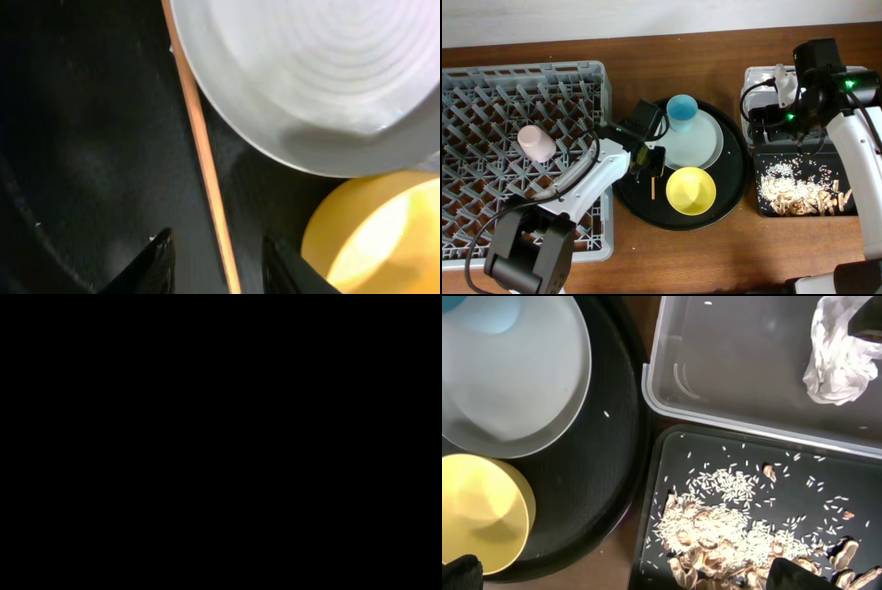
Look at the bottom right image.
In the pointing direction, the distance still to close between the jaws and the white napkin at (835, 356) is 16.9 centimeters.
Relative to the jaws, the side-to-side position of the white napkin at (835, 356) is 16.1 centimeters right.
